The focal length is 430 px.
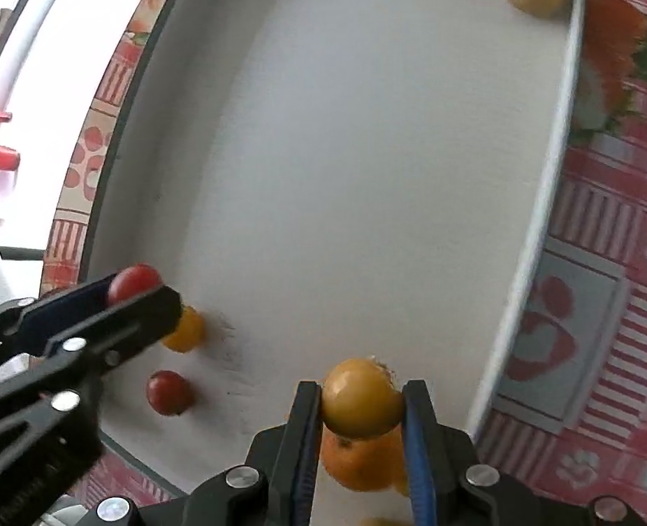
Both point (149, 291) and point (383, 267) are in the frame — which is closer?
point (149, 291)

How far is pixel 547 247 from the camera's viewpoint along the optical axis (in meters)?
0.160

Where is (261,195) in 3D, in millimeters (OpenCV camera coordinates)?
(-31, -33, 210)

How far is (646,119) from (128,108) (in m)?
0.263

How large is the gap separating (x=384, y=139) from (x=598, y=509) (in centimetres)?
16.6

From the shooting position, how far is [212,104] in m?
0.228

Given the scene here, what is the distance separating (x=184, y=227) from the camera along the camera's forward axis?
22.9 cm

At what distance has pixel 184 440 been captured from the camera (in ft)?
0.732

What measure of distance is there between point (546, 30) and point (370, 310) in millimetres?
156

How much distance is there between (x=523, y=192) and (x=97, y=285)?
17.7 centimetres

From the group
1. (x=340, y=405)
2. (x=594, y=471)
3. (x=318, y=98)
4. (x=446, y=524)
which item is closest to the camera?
(x=446, y=524)

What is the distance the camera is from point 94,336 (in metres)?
0.124

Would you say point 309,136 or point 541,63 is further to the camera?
point 309,136

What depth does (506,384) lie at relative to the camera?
162 millimetres

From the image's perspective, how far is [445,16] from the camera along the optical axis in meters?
0.179

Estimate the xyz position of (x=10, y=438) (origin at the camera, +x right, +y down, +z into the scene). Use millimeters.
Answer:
(-74, 39, 74)

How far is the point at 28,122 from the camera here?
4.946ft

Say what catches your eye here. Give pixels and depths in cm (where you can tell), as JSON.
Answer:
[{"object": "small yellow fruit", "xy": [186, 331]}, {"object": "yellow-orange fruit", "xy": [361, 396], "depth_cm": 10.7}]
